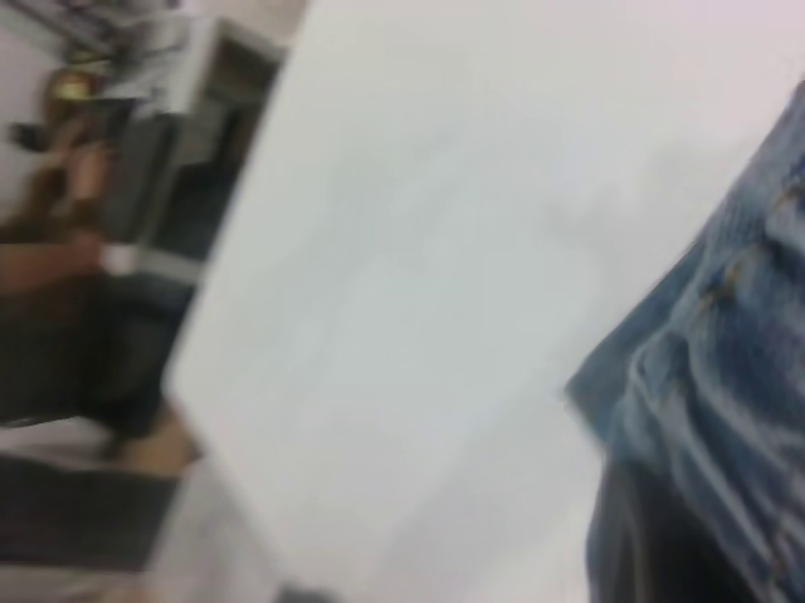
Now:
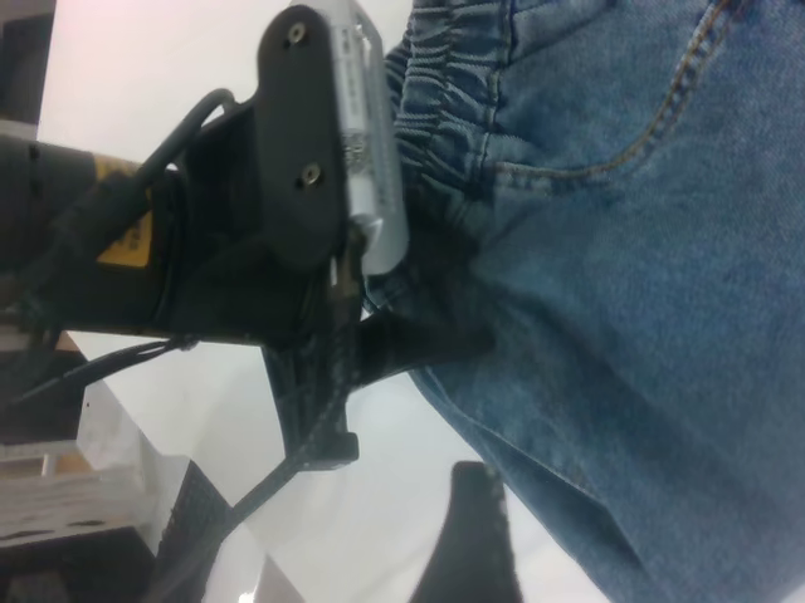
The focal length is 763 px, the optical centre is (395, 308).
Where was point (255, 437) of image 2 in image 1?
[427, 568]
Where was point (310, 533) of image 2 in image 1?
out of view
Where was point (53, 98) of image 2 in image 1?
[234, 224]
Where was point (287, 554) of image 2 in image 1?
out of view
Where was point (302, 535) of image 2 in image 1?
out of view
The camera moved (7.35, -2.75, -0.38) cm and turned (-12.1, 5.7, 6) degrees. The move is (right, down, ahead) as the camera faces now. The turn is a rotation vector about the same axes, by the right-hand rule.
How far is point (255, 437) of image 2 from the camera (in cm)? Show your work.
In image 1: (427, 568)
Lens distortion: small
Corrected for the turn = (427, 568) rotated by (12.1, -5.7, -6) degrees = (369, 397)
Disparity in x = 369 - 255 = 114 px
Pixels from centre = 369 - 395 = -26 px
Depth = (focal length * move right - pixels from centre * move ahead) / disparity = (763 * 7.35 - (-26) * (-0.38)) / 114 = (5608.05 - 9.88) / 114 = 5598.17 / 114 = 49.1 cm
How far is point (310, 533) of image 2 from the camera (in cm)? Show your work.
In image 1: out of view, so can't triangulate
Depth: about 45.3 cm
